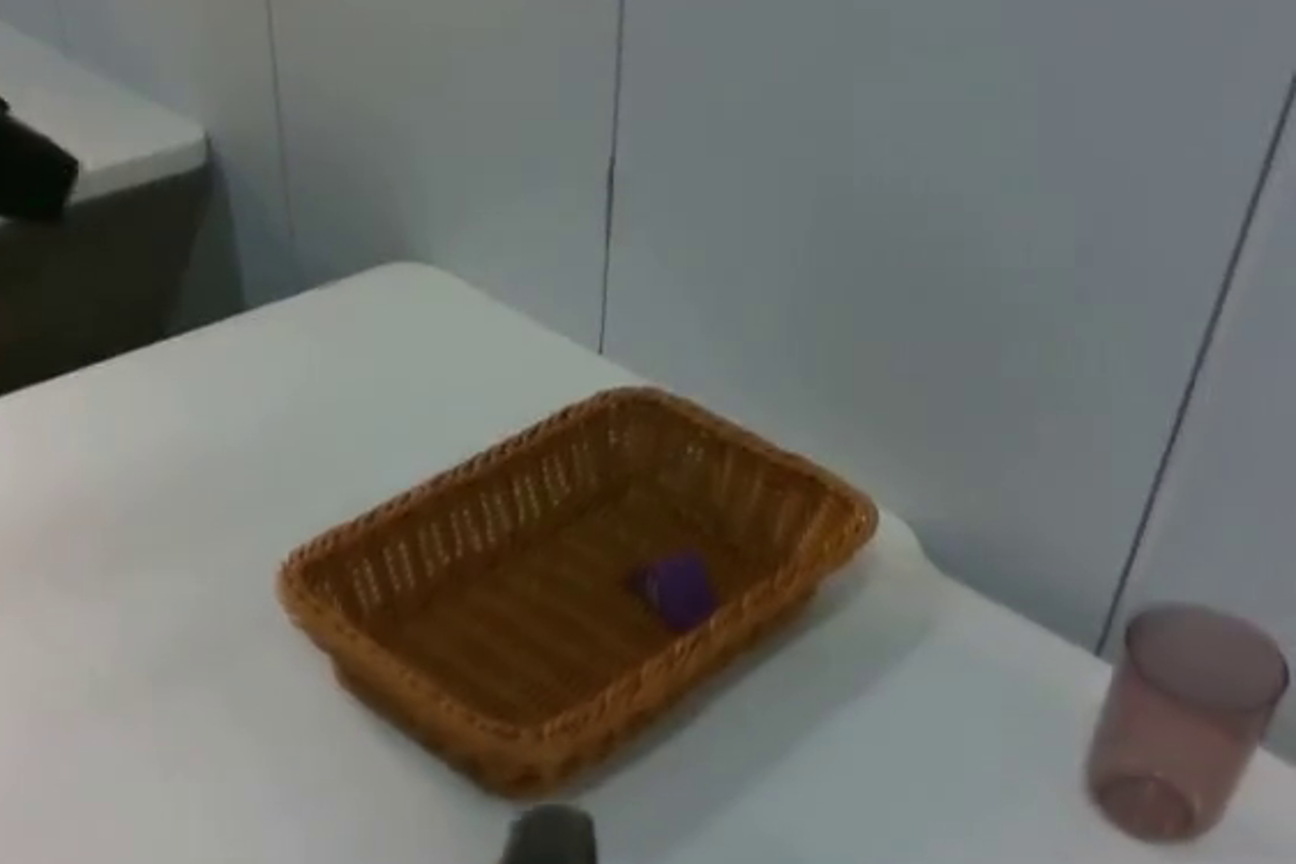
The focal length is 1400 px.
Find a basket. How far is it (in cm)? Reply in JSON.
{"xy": [423, 708], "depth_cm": 62.9}
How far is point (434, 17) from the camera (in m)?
1.024
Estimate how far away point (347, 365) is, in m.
1.011
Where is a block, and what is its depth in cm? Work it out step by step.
Pixel: (674, 588)
Opposite edges: (649, 603), (708, 583)
Span in the image = √((708 − 649)² + (603 − 583)²) = 62 px
Actual span ≈ 3.5 cm
Distance = focal length × actual span ÷ span in the image = 1400 × 3.5 ÷ 62 = 79.0 cm
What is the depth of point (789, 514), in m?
0.814
